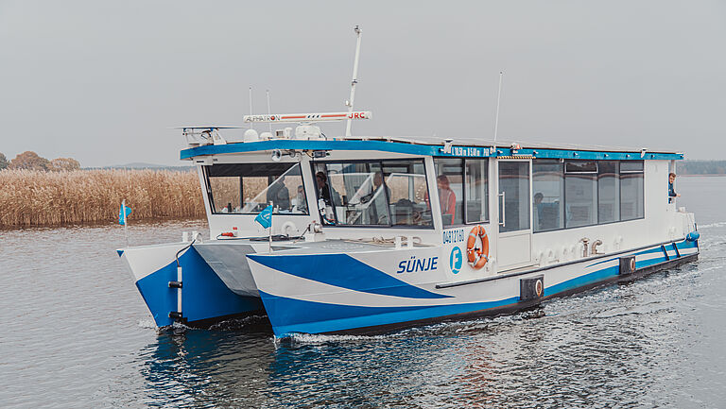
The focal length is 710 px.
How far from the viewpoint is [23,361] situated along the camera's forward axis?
32.8 feet

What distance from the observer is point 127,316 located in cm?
1267

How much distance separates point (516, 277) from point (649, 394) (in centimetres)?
381

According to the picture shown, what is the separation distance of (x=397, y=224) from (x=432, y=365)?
240 cm

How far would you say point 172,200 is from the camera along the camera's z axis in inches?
1150

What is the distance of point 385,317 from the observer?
10.4m

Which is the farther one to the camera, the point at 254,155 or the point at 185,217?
the point at 185,217

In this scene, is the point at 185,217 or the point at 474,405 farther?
the point at 185,217

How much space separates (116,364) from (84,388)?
1.02 meters

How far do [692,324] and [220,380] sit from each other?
7903 mm

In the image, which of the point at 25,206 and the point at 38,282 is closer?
the point at 38,282

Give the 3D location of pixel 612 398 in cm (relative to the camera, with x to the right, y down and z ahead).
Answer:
(292, 227, 833)

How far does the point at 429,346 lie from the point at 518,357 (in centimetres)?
125

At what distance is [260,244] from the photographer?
1016 cm

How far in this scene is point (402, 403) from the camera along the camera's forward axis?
8.05m

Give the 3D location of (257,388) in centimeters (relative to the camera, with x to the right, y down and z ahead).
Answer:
(-127, 223, 859)

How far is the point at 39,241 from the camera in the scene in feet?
73.3

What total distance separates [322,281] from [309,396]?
183 centimetres

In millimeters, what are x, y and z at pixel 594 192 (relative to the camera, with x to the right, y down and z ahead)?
(4737, -252, 14578)

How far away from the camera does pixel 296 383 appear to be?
873cm

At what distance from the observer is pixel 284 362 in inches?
376

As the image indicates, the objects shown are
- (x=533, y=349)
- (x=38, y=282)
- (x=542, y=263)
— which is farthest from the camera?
(x=38, y=282)

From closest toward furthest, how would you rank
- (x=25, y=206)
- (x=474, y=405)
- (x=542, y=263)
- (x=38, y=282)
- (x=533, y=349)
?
(x=474, y=405) < (x=533, y=349) < (x=542, y=263) < (x=38, y=282) < (x=25, y=206)
